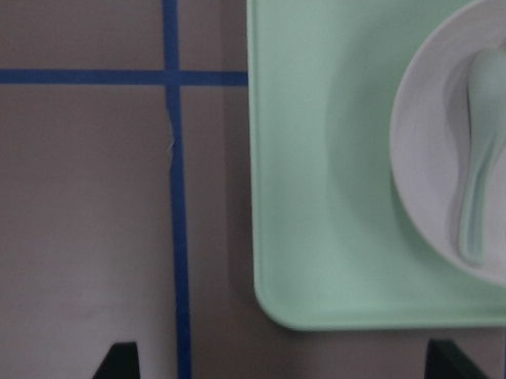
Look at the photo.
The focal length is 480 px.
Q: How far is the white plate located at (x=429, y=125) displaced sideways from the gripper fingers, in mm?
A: 111mm right, more or less.
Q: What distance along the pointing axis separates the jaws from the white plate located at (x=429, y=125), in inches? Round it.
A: 8in.
